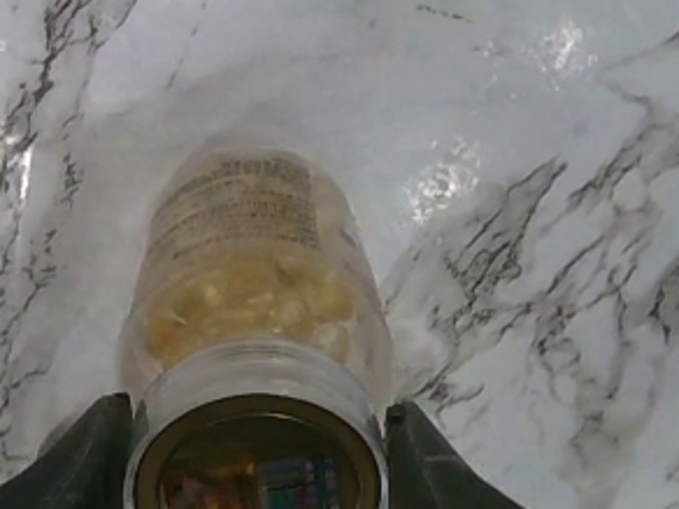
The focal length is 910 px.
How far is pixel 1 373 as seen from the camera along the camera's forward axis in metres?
0.218

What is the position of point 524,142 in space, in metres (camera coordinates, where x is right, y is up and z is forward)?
(0.046, 0.028, 0.231)

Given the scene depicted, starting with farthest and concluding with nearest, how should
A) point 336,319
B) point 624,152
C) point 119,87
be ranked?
1. point 624,152
2. point 119,87
3. point 336,319

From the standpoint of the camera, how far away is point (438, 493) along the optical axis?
9.9 cm

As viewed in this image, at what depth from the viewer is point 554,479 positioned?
255mm

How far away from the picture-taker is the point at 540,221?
0.237 m

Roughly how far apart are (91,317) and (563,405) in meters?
0.128

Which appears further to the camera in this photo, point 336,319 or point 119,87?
point 119,87

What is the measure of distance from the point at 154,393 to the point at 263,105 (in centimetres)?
9.9

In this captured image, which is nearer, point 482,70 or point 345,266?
point 345,266

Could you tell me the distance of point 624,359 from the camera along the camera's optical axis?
25.1 centimetres

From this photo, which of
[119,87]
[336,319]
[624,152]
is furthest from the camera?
[624,152]

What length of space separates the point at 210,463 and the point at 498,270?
0.126m

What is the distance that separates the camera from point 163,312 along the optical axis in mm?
153

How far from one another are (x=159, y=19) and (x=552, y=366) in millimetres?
135

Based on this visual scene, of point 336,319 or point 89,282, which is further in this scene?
point 89,282

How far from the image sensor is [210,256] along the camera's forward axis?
0.521 feet

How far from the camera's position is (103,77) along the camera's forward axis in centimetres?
20.8

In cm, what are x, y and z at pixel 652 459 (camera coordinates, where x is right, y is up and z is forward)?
(8.9, -5.8, 26.0)

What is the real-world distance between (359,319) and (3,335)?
0.104m

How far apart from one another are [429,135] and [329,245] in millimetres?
67

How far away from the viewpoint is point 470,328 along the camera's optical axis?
0.240 m

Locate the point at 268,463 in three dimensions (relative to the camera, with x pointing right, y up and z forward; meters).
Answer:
(-0.010, -0.030, 0.130)
